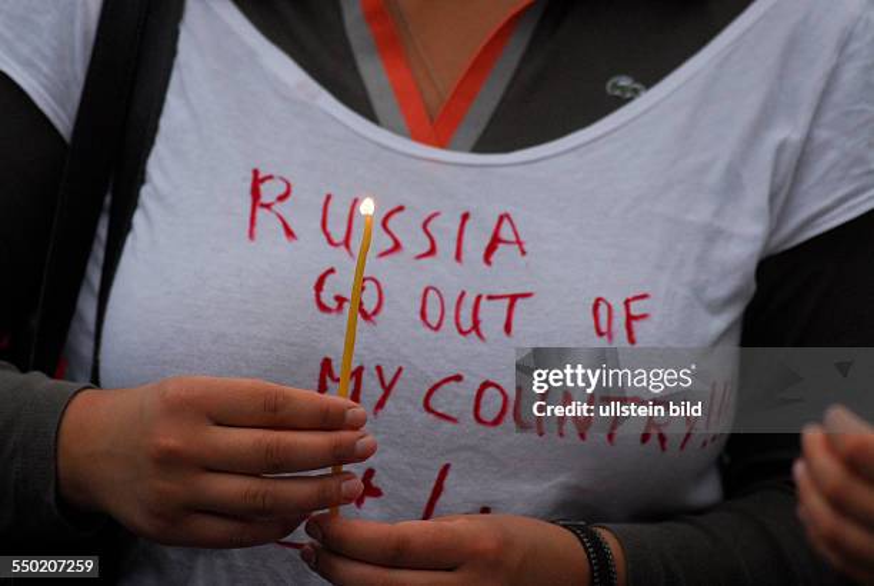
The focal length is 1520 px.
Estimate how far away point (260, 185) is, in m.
0.898
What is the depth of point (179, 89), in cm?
91.6
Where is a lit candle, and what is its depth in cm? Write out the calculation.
Position in the image: (354, 309)
Endpoints: (332, 512), (369, 197)
Span in the image = sqrt((369 - 332)^2 + (512 - 197)^2) = 317 px
Physical span: about 15.5 cm
Depth = focal length * physical span / span in the image = 1520 * 15.5 / 317 = 74.3 cm
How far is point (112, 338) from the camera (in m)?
0.881
